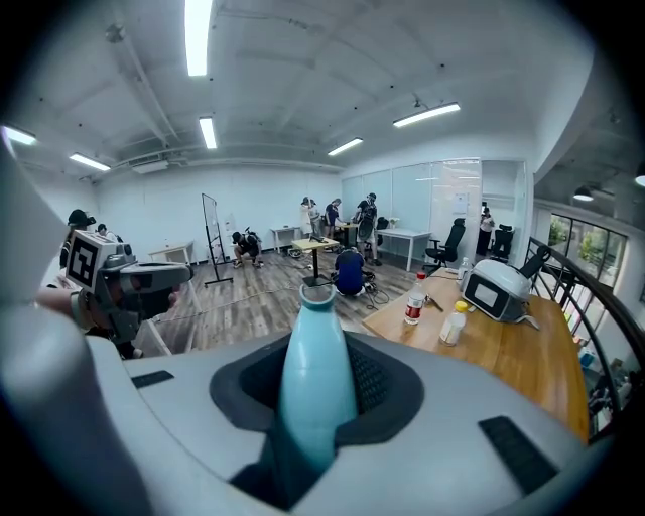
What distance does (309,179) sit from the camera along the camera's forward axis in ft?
16.26

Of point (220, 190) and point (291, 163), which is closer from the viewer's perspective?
point (220, 190)

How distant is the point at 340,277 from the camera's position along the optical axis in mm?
2134

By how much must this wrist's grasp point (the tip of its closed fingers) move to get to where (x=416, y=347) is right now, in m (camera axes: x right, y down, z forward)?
(0.355, 0.280, 0.350)

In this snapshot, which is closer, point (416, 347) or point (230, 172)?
point (416, 347)

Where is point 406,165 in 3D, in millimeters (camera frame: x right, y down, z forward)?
(2166, -2318, 3256)

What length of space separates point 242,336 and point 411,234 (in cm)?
335.2

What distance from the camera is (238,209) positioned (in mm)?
4073

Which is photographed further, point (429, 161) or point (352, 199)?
point (352, 199)

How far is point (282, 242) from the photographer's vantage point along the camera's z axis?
500.3 cm

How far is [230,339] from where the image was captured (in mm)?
1399

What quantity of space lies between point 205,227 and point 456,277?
17.285 ft

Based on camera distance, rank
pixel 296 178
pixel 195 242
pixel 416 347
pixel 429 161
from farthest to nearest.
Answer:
pixel 296 178 → pixel 195 242 → pixel 429 161 → pixel 416 347

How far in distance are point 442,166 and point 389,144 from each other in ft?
5.41

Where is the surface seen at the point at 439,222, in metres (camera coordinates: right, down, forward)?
(2.658, -0.772, 2.883)

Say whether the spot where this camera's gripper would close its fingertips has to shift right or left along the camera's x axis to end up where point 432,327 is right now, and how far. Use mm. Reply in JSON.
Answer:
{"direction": "right", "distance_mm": 483}

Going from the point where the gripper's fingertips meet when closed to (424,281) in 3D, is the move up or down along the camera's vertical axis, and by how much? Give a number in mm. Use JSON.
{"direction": "down", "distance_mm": 119}

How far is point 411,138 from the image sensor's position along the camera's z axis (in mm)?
2898

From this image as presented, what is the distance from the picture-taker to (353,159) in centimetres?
470.6

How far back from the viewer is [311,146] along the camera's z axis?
14.273ft

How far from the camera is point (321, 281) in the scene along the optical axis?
8.766ft

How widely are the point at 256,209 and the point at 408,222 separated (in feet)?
14.18

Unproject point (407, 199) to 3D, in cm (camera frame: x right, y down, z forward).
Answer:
(218.9, -146.6, 344.8)

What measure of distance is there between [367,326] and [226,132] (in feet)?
16.95

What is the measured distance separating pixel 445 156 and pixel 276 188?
4639 mm

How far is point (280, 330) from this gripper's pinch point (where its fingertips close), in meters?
1.73

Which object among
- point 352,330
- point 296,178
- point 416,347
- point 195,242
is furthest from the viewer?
point 296,178
